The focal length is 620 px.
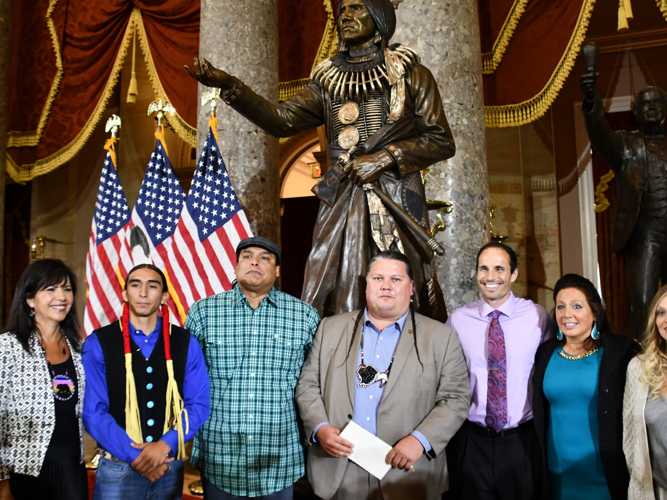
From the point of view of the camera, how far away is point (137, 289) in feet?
8.02

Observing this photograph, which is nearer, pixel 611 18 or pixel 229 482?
pixel 229 482

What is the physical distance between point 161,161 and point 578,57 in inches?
210

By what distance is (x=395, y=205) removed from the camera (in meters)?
2.89

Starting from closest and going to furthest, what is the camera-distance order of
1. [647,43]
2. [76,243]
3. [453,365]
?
[453,365] → [647,43] → [76,243]

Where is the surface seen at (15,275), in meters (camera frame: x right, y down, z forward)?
(-5.48, 0.45, 10.85)

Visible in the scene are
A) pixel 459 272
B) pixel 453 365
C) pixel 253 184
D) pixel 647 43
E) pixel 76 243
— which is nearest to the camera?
pixel 453 365

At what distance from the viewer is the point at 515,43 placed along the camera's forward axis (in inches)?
225

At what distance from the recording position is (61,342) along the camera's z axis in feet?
8.27

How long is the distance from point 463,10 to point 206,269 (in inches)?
99.8

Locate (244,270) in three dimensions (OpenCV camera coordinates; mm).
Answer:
(-366, 85, 2575)

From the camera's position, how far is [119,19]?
704cm

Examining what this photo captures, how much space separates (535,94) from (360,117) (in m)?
3.20

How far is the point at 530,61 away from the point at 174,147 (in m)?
5.85

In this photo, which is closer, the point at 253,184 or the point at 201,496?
the point at 201,496

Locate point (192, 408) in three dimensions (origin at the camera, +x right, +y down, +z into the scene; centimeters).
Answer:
(-54, 60, 239)

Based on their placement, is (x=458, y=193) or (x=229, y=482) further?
(x=458, y=193)

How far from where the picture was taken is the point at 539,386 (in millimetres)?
2401

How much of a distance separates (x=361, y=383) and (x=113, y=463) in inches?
37.4

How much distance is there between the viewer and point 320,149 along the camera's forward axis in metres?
8.73

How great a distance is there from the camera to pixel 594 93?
10.9 ft

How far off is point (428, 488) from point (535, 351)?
73 cm

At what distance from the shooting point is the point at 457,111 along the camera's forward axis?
14.0 feet
